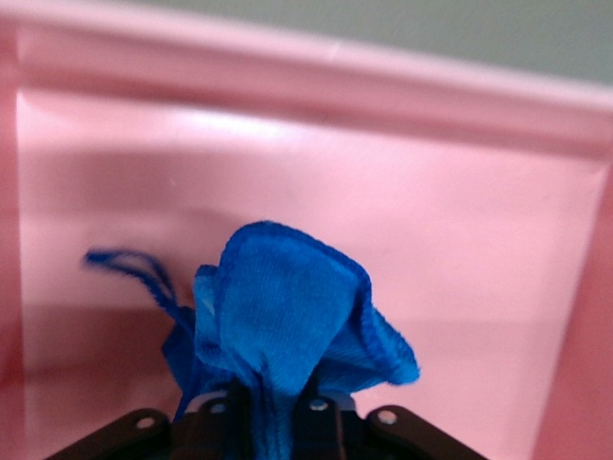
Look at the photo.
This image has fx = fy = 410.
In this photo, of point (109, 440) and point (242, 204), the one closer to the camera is point (109, 440).
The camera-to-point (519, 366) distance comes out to 0.241 meters.
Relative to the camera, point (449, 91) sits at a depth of 0.193 meters.
